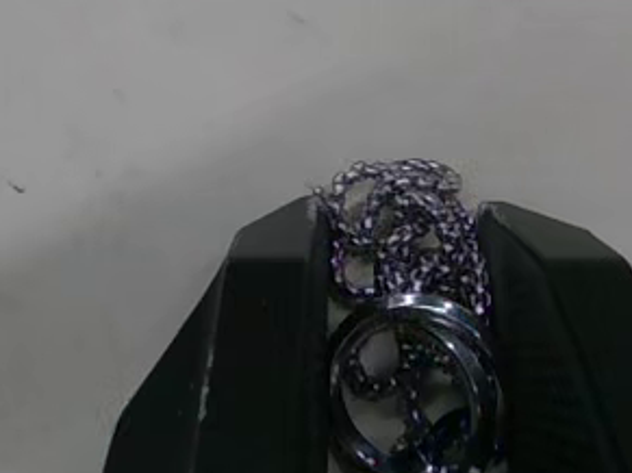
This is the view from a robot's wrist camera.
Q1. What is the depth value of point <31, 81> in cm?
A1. ~11.5 cm.

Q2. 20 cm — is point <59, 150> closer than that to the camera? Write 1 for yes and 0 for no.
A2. 1

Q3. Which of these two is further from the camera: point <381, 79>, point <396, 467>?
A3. Point <381, 79>.

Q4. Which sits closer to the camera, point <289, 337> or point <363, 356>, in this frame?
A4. Point <289, 337>.

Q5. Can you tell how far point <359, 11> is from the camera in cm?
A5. ~12.2 cm.

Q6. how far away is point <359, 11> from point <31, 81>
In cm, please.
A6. ~4.7 cm.

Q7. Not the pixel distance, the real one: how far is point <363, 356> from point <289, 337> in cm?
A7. ~2.6 cm.

